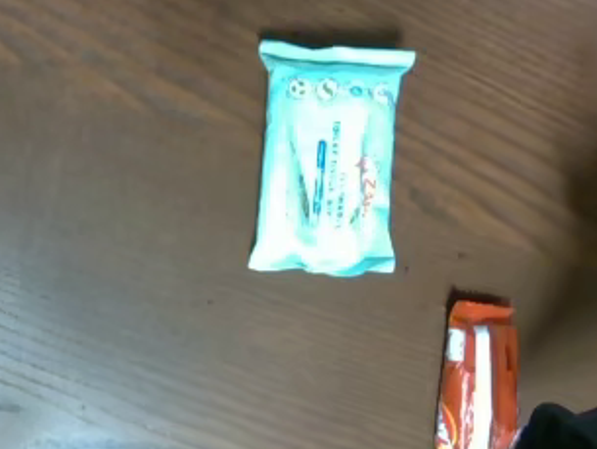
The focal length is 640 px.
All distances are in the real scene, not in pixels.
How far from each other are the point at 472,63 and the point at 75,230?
0.872 feet

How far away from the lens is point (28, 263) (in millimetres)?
340

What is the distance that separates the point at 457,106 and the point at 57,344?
0.283m

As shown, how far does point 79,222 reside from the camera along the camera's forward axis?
34.7 cm

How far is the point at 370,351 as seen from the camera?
0.411 meters

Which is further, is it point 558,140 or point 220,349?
point 558,140

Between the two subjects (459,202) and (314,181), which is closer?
(314,181)

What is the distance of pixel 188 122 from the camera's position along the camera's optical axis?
36.2 cm

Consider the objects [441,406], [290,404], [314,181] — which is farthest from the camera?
[441,406]

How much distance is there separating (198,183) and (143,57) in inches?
3.06

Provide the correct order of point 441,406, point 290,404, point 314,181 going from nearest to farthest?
point 314,181, point 290,404, point 441,406

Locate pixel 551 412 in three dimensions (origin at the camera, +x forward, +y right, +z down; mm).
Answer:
(96, 35, 27)

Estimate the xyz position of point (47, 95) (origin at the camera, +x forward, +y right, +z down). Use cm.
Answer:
(33.6, -13.9, -7.2)

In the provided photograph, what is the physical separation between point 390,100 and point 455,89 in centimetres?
6.8

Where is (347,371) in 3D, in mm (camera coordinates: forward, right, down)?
(407, 29, 92)

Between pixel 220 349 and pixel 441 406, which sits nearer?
pixel 220 349

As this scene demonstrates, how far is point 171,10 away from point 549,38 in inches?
9.66

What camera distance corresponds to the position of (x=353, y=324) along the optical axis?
405mm

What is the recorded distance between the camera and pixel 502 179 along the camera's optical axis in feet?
1.410

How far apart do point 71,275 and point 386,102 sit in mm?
202

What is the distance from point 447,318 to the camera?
42.6 cm

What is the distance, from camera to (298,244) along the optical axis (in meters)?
0.366

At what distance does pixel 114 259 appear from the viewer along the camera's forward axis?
355 mm
